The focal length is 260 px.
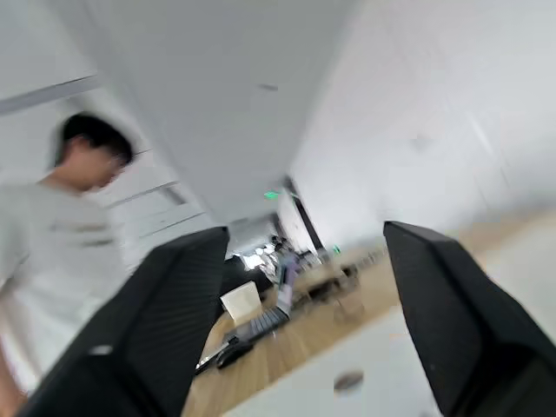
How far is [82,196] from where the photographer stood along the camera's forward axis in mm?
862

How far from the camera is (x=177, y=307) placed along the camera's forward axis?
0.065m

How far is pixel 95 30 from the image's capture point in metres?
1.078

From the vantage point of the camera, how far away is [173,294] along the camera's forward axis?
2.50 inches

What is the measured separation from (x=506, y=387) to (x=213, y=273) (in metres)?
0.082

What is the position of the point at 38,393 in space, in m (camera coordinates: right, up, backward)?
(-0.041, -0.029, -0.043)

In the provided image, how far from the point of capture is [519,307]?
0.213 ft

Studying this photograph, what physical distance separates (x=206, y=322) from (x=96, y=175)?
1.068 meters

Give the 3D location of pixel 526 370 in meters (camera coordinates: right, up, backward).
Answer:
(0.051, -0.032, -0.056)

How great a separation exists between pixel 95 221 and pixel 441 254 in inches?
40.40

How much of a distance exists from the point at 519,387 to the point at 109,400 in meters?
0.085

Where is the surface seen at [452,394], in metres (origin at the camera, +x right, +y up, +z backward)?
(0.045, -0.048, -0.072)

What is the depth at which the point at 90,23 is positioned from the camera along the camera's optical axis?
105.1cm

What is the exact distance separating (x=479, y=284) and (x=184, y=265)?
78 mm

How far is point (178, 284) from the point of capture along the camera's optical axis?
66mm

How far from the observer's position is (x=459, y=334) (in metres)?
0.070

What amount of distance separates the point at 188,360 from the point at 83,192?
1081 mm

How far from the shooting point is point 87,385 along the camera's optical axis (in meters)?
0.047
